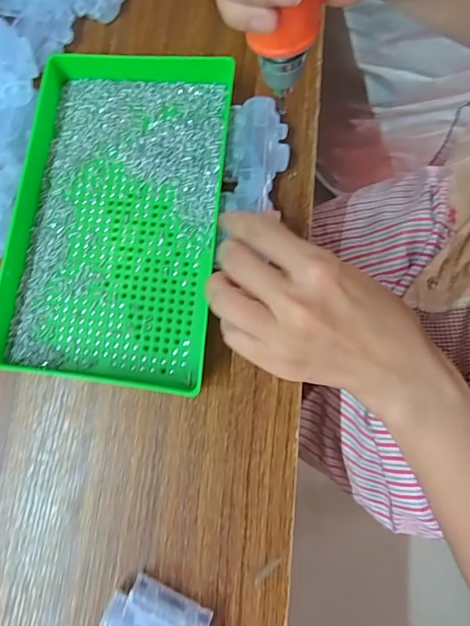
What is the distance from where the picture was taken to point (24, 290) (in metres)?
0.301

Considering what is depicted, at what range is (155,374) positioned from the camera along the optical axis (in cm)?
30.2

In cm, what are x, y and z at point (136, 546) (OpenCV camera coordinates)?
(-6.8, 15.0, 29.7)

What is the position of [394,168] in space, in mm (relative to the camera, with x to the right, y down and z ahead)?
(270, -263, 791)

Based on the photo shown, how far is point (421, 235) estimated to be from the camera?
1.362ft

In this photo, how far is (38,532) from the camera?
0.295 m

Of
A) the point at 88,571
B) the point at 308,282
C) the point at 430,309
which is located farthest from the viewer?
the point at 430,309

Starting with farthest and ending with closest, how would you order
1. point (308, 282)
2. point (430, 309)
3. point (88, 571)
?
1. point (430, 309)
2. point (88, 571)
3. point (308, 282)

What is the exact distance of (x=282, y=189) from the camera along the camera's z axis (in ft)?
1.088

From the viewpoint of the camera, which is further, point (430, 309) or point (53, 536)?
point (430, 309)

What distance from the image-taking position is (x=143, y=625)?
0.267 m

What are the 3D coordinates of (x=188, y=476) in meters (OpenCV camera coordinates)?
(-0.035, 0.106, 0.306)

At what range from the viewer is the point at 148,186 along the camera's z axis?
31.6cm

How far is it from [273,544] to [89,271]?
0.219 meters

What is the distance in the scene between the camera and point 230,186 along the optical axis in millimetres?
333

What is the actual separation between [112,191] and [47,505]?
22.9 cm

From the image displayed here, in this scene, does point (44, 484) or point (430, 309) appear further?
point (430, 309)

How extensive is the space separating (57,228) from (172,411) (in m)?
0.160

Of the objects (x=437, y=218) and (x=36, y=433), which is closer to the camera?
(x=36, y=433)

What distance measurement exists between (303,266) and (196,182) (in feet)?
0.425

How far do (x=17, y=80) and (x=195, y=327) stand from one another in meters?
0.228

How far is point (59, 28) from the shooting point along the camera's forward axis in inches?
12.91

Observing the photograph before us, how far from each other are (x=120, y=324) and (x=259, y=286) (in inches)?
4.72
